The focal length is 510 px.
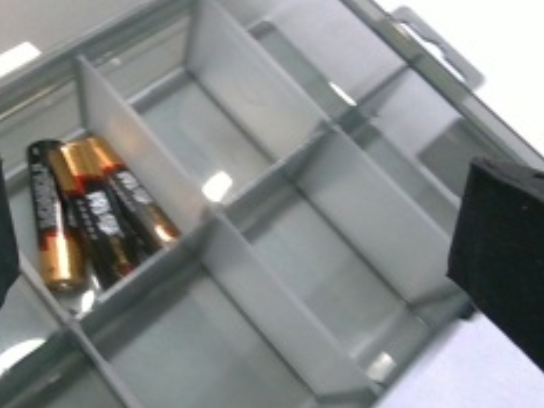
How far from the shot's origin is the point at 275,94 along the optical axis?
17.1 cm

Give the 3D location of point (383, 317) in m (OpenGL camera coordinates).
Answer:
(0.038, -0.040, -0.184)

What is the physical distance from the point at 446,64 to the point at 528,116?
7.1 centimetres

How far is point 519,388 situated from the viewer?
7.35 inches

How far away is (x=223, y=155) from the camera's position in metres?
0.19

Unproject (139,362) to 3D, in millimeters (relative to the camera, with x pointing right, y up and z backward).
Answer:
(-42, -50, -154)

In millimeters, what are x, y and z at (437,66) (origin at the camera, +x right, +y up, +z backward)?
(56, 47, -186)

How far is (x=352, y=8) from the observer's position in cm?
19.3

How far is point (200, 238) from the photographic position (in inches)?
5.96

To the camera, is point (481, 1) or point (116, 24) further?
point (481, 1)

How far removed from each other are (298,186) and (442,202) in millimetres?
59

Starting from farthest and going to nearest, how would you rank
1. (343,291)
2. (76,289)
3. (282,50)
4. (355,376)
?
(282,50) → (343,291) → (76,289) → (355,376)

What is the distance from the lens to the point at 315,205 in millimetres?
193

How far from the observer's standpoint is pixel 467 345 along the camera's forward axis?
0.19 meters

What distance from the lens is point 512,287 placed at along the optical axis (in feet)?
0.29

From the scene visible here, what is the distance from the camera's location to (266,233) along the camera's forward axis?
0.604ft

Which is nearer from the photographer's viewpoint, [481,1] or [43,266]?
[43,266]

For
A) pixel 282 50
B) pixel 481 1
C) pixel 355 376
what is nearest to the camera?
pixel 355 376

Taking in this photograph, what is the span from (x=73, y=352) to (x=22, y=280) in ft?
0.10

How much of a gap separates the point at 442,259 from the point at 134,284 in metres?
0.09

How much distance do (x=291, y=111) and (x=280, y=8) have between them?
7.1cm

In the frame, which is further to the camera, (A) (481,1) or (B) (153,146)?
(A) (481,1)

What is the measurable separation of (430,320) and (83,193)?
0.12 m
